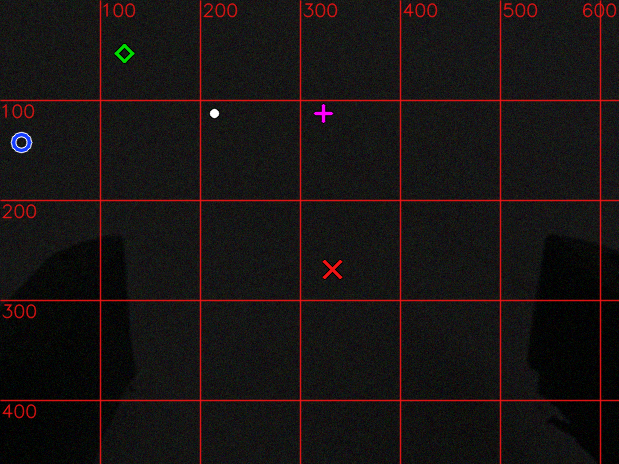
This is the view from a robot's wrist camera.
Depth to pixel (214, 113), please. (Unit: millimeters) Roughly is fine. Around 159 millimeters.
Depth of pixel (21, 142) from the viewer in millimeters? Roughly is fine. The camera is 151 millimeters from pixel (21, 142).
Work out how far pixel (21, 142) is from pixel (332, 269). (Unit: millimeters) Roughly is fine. It's about 83 millimeters.
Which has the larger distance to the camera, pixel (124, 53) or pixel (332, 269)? Pixel (124, 53), by depth.
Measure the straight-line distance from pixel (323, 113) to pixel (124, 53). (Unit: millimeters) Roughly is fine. ~57 millimeters
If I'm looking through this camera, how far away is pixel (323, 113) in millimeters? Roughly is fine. Roughly 161 millimeters.
